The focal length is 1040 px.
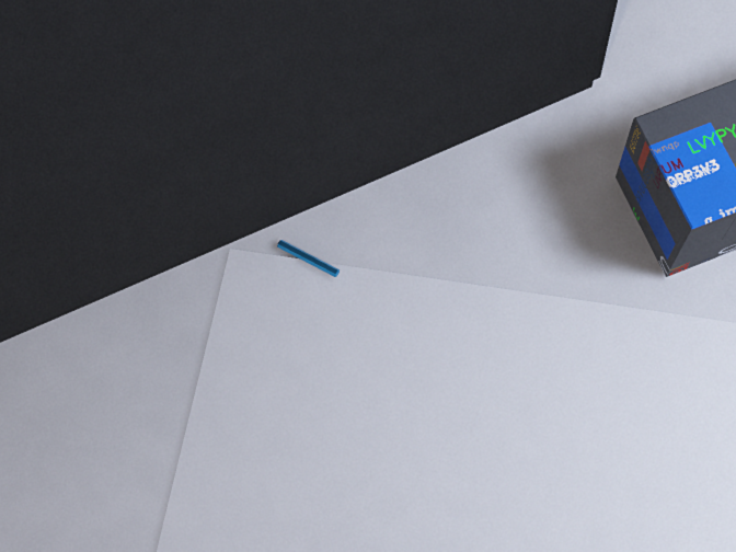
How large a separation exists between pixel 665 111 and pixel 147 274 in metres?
0.30

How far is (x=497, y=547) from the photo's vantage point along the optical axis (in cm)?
53.3

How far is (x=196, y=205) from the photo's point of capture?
546 mm

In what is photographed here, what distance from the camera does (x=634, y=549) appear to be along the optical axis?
0.53 m

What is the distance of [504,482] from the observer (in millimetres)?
543

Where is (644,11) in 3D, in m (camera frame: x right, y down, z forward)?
(0.168, -0.160, 0.627)

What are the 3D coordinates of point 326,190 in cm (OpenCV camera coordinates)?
(-2.3, -4.9, 59.2)

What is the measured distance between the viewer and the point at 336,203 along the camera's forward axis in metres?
0.60

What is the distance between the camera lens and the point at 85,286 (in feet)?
1.89

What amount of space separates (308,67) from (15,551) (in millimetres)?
301

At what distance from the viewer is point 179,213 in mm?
545

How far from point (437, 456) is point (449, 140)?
18.1cm

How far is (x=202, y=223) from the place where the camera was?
0.57 metres

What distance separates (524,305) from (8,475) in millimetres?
296

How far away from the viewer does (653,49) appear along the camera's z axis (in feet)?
2.03

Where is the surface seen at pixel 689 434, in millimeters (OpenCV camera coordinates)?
(168, 83, 542)
